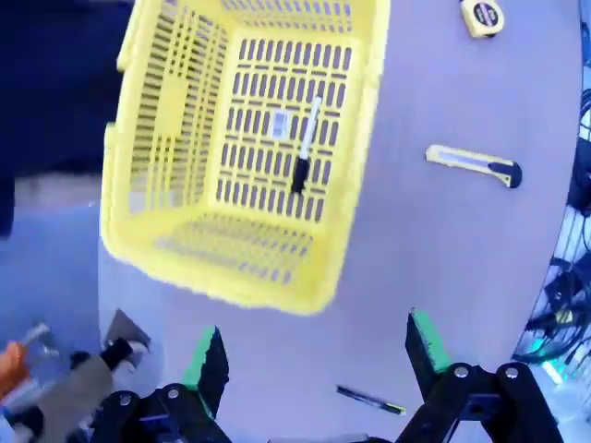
Point (x=127, y=269) vs point (x=559, y=297): how much deeper into the scene is the first?
Subtracting the depth of point (x=559, y=297) from that of point (x=127, y=269) gives 45 inches.
Calculate the distance from point (x=529, y=268) to point (x=61, y=413).
The distance separating point (x=529, y=268) and point (x=61, y=413) is roughly 67 inches.
Find the depth of point (x=199, y=68).
Point (x=199, y=68) is at a depth of 15 inches.
What's the difference between how far point (x=61, y=413) is and how far point (x=529, y=268) is from the camera?
Point (x=61, y=413) is more remote from the camera than point (x=529, y=268) by 26 inches.
Between point (x=479, y=36) and point (x=87, y=322), which is nearer the lens?
Looking at point (x=87, y=322) and point (x=479, y=36), what sits nearer the lens is point (x=479, y=36).
Estimate, in the real 3D scene, the distance from point (x=479, y=36) to point (x=127, y=269).
A straight line from point (x=479, y=36) to point (x=127, y=269) would be 71 inches long.
What is the direct line distance between point (x=87, y=322) and point (x=199, y=68)?
The real-world distance between point (x=87, y=322) and point (x=199, y=68) is approximately 82 inches.
